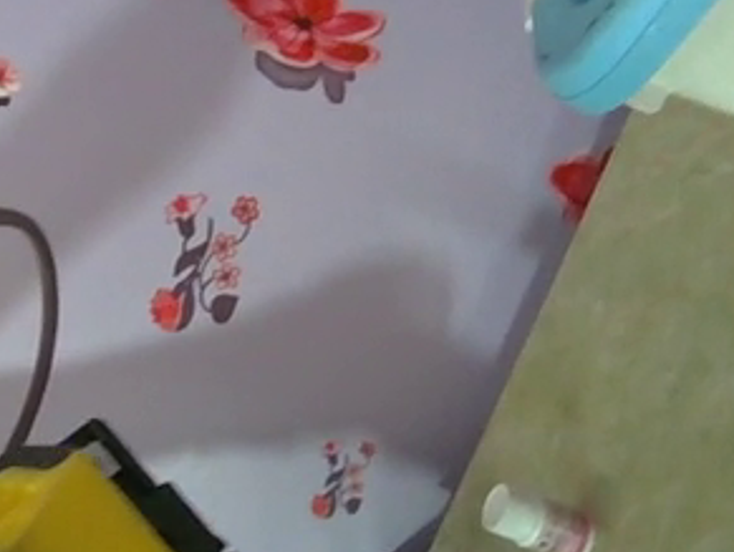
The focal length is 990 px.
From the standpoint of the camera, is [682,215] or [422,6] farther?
[422,6]

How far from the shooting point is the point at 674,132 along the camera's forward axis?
2.054 feet

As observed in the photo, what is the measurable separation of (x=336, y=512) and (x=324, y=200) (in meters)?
0.24

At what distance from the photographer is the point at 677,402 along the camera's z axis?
51.3cm

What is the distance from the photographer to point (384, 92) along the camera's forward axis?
0.74 metres

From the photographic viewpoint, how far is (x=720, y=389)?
0.49 m

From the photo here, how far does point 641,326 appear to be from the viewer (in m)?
0.57

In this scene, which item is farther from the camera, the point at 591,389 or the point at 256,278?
the point at 256,278

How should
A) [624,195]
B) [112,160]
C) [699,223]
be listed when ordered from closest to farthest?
[699,223], [624,195], [112,160]

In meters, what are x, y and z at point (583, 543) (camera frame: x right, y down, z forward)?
(0.109, 0.138, 0.529)

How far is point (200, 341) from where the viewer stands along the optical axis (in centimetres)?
72.8

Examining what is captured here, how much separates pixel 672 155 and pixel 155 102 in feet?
1.14

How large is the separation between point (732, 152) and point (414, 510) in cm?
36.8

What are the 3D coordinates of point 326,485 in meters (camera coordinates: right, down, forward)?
(-0.033, 0.161, 0.762)

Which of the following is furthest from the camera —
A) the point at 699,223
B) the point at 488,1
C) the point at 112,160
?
the point at 488,1

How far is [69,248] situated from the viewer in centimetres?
69.9

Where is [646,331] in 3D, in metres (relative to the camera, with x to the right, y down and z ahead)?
(0.150, 0.030, 0.566)

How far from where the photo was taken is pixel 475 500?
0.68m

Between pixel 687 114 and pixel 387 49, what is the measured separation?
22.0 centimetres

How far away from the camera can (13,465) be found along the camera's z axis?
163mm

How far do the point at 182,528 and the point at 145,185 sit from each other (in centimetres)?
53.5

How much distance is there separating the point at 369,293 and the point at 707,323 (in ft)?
0.94

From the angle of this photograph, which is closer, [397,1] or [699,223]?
[699,223]
